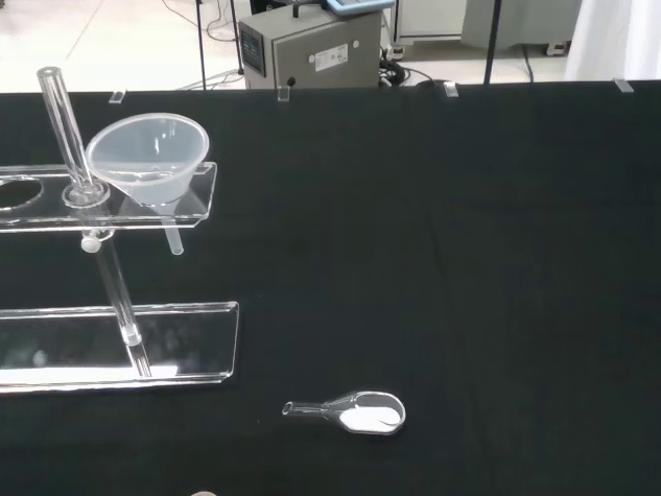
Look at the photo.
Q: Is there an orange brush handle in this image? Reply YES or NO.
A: NO.
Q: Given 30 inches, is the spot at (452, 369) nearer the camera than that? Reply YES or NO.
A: YES.
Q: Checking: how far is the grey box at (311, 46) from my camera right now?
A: About 71.2 inches.
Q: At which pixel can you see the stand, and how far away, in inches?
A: (114, 343), 24.8 inches
